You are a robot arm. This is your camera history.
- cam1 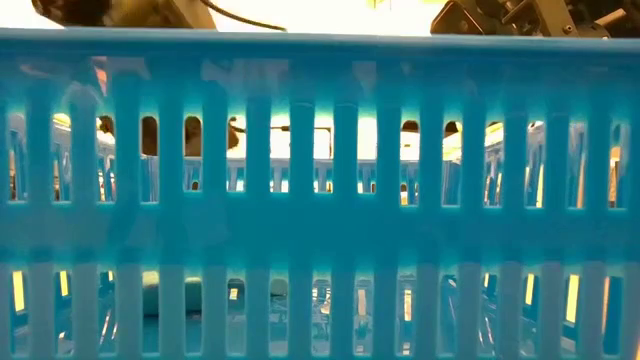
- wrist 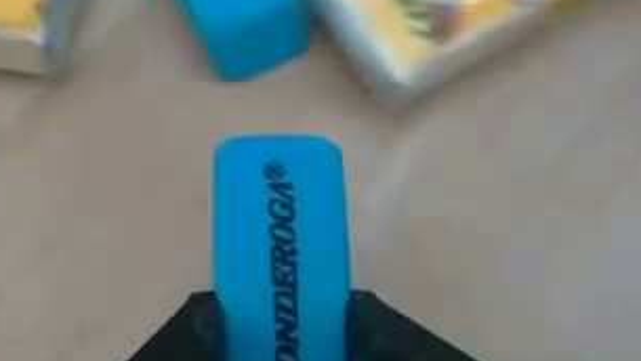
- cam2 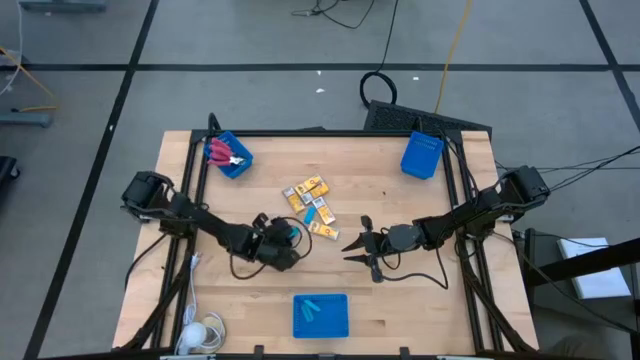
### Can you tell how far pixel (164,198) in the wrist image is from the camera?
13.1 centimeters

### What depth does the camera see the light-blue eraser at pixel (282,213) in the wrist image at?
9.3 centimeters

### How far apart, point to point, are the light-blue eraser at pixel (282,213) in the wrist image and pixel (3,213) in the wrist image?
6.5 centimeters

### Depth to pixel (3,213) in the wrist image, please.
12.6 centimeters

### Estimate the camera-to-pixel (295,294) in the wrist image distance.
9.1 centimeters

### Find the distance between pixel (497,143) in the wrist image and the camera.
14.3 centimeters

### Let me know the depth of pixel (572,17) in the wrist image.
15.7 centimeters

